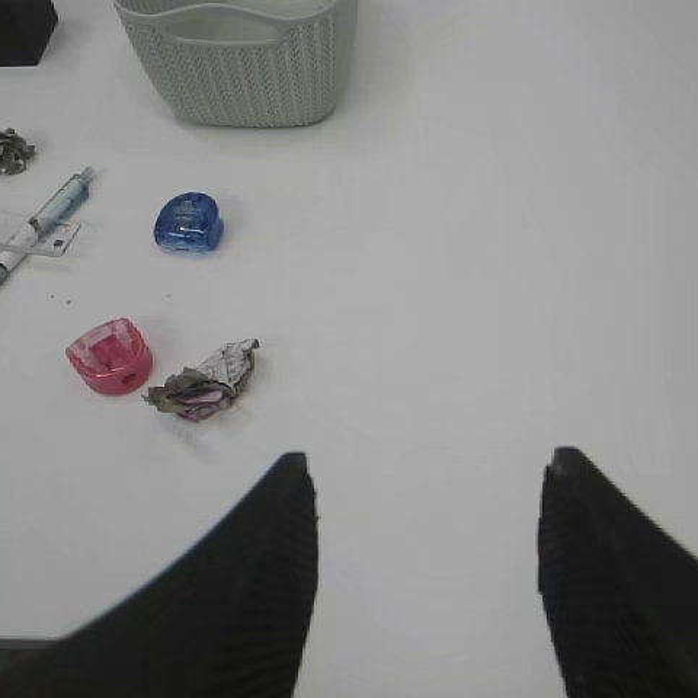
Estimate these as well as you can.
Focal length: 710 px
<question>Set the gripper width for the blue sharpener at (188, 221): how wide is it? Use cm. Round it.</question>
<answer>I'd put it at 4 centimeters.</answer>
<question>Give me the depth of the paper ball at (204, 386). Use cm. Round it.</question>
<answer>Around 37 centimeters.</answer>
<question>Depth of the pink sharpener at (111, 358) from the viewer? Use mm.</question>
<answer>Roughly 384 millimeters.</answer>
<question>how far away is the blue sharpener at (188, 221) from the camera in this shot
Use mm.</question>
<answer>445 millimeters from the camera.</answer>
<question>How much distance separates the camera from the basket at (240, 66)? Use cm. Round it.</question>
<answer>Looks like 47 centimeters.</answer>
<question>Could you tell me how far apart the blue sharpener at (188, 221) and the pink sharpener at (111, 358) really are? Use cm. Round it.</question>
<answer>Roughly 10 centimeters.</answer>
